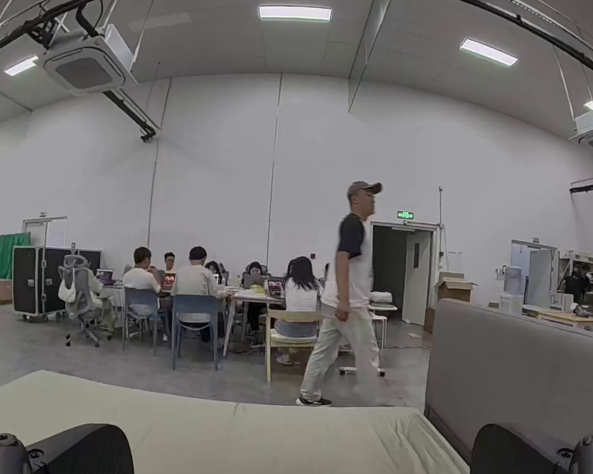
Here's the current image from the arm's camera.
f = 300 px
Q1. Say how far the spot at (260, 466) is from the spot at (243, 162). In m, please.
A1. Roughly 5.996 m.

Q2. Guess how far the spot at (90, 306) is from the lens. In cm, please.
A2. 319.9 cm.

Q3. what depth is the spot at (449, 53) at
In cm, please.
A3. Its depth is about 492.2 cm.

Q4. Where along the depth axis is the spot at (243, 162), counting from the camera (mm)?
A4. It's 6191 mm away.

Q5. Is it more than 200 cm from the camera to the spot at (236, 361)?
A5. yes

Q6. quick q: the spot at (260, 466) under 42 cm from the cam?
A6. no

